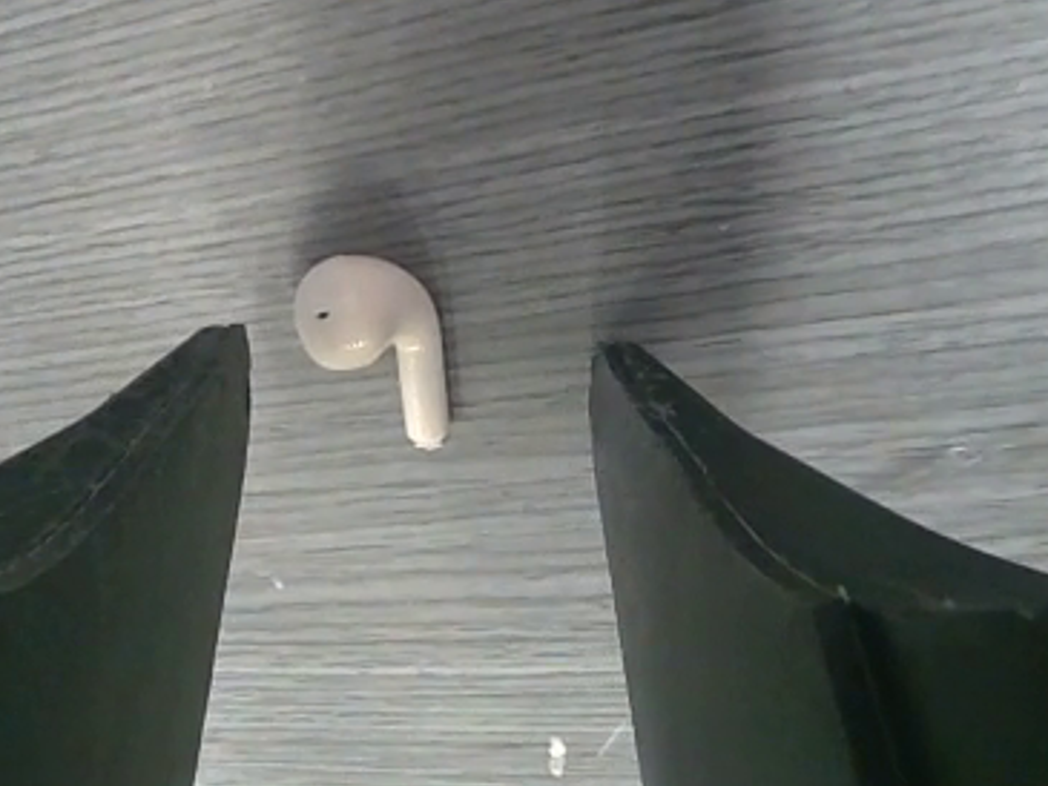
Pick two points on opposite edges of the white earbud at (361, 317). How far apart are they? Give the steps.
Real span ≈ 2.5 cm
Edge pixels: (308, 273), (447, 388)
Span in the image = √((447 − 308)² + (388 − 273)²) = 180 px
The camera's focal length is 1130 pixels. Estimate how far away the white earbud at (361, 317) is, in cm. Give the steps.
Depth = focal length × real span / span in the image = 1130 × 2.5 / 180 = 15.7 cm
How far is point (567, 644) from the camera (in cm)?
17.4
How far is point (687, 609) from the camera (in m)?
0.088
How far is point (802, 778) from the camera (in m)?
0.064
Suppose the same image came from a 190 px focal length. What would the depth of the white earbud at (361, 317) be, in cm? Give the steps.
Depth = focal length × real span / span in the image = 190 × 2.5 / 180 = 2.6 cm
